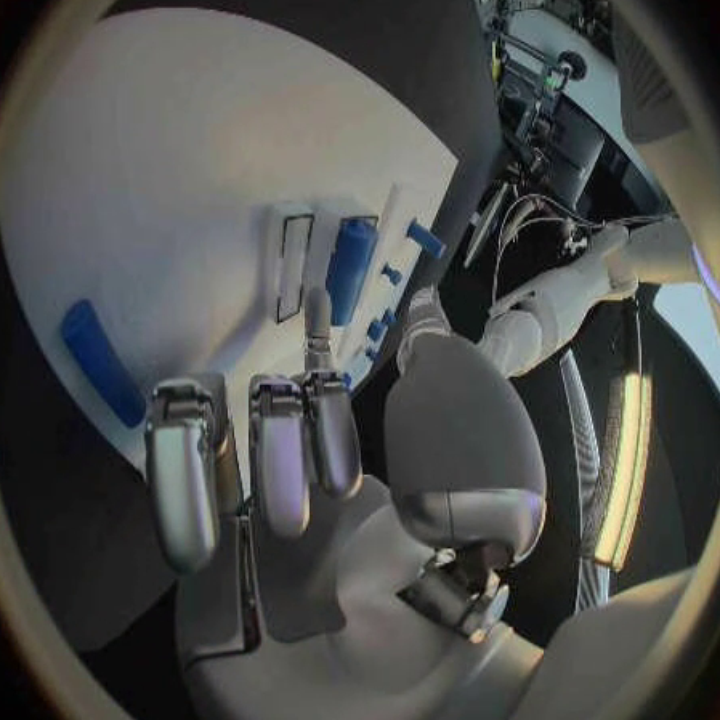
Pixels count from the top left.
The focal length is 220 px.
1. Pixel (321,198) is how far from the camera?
11.2 cm
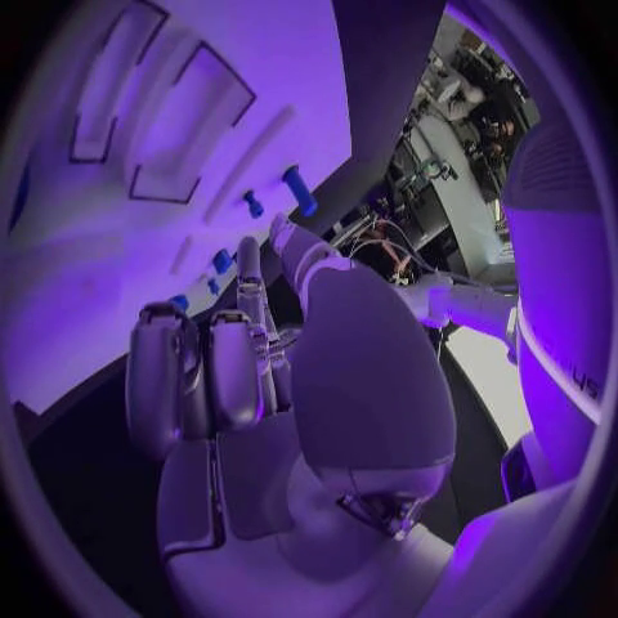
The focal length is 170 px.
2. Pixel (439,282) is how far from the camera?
38.4 cm
